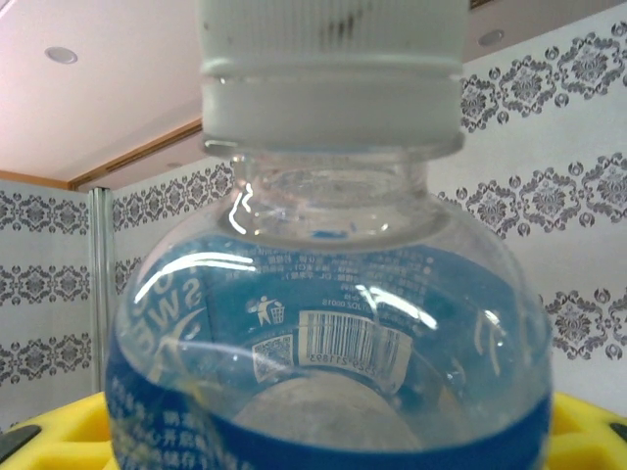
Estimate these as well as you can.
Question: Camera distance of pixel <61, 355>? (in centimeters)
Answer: It's about 72.5 cm away.

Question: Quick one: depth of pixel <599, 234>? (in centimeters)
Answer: Roughly 39.6 cm.

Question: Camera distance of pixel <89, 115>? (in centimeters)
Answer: Maybe 254.5 cm.

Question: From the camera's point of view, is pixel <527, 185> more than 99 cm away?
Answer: No.

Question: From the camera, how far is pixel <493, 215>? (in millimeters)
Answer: Close to 451 mm.

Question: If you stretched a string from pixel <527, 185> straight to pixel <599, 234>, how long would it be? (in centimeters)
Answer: Estimated: 8.7 cm.

